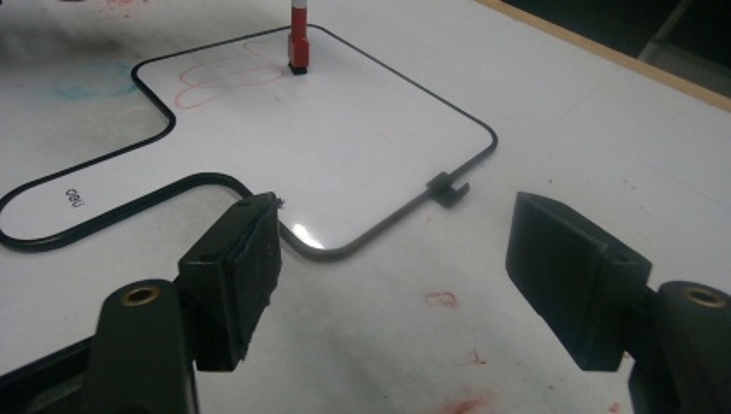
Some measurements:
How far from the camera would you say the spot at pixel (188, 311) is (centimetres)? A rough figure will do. It's roughly 7 centimetres from the lens.
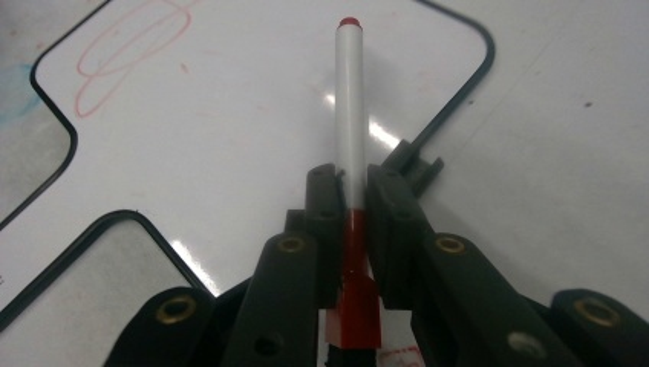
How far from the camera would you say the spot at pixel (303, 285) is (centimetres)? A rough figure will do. It's roughly 6 centimetres from the lens.
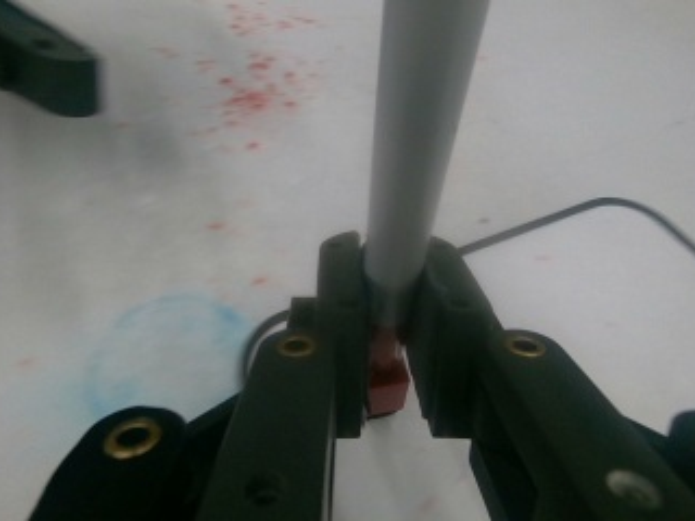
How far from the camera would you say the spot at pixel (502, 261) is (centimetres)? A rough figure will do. It's roughly 16 centimetres from the lens.
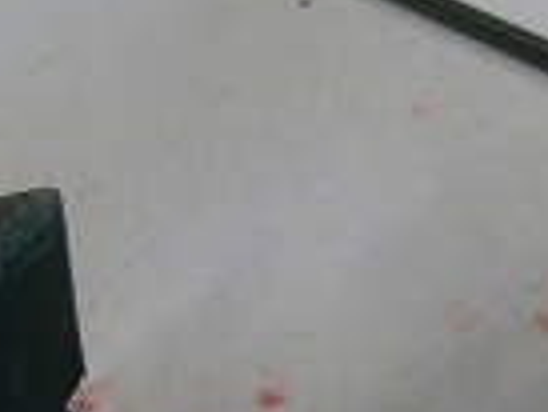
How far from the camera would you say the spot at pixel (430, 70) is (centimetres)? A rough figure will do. It's roughly 18 centimetres from the lens.
